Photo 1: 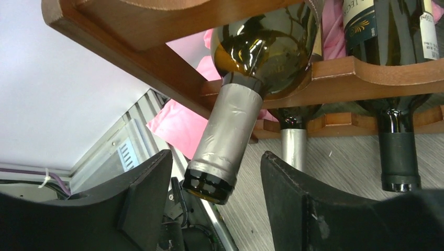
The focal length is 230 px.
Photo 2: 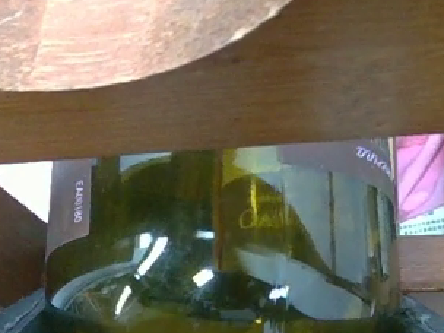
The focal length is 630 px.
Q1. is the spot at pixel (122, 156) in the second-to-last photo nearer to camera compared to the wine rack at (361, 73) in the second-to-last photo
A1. No.

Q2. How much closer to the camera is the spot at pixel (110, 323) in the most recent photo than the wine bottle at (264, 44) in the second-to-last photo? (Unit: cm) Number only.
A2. 2.8

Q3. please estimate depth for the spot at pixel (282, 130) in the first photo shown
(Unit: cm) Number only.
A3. 26.3

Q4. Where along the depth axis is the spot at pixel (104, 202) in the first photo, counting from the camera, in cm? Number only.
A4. 6.6

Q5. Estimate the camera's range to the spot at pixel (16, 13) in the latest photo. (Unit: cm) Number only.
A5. 8.7

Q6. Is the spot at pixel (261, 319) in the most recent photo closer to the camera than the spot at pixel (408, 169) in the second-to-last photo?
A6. Yes.

